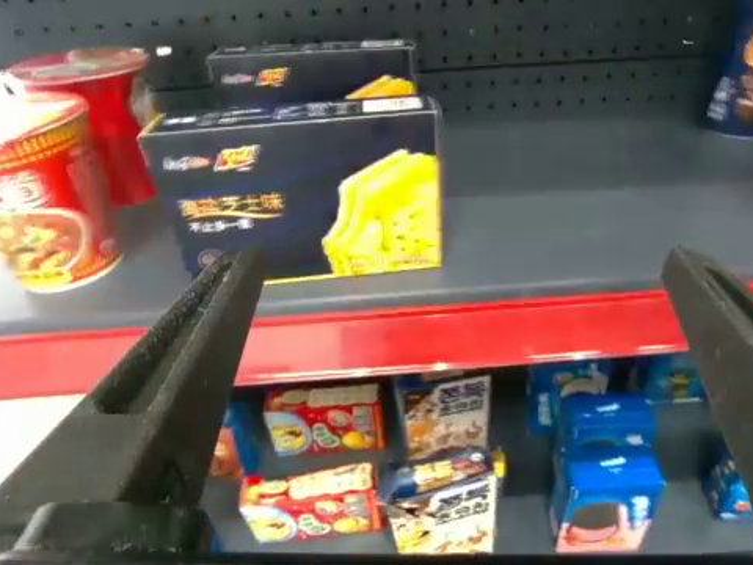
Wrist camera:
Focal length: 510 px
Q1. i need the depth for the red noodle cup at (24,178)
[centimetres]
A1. 28.6 centimetres

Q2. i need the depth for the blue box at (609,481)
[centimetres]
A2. 51.5 centimetres

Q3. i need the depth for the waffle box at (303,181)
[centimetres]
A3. 28.9 centimetres

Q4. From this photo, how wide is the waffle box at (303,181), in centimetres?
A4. 10.6 centimetres

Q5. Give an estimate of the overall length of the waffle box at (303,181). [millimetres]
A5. 160 millimetres

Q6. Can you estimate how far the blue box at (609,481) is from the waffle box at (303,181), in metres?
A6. 0.426 metres

